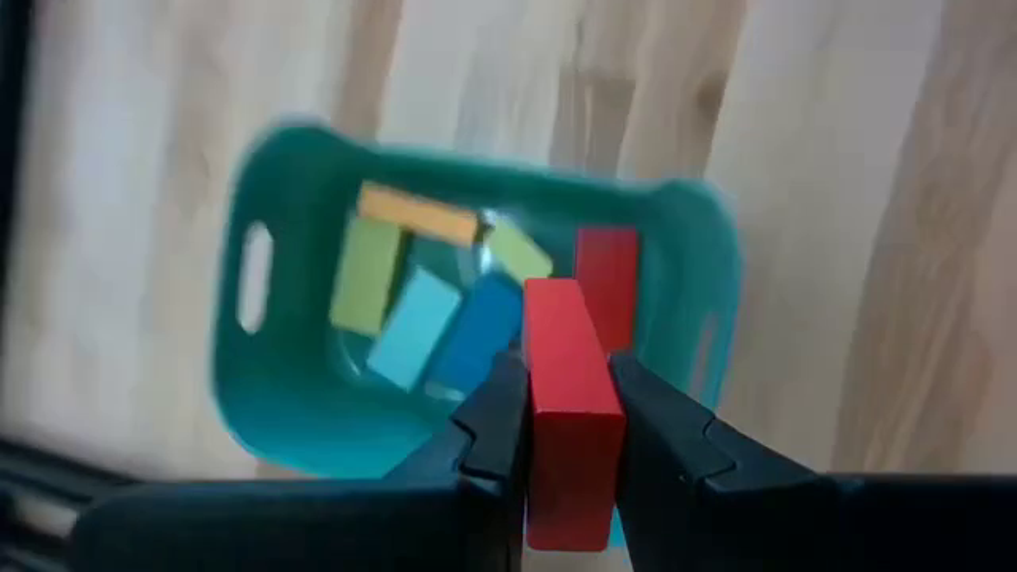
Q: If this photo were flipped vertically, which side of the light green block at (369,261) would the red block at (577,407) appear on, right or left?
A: right
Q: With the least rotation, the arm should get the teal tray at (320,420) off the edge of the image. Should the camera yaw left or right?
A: right
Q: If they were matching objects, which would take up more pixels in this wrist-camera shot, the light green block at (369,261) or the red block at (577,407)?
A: the red block
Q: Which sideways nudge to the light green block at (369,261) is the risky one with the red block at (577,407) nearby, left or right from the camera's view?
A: right
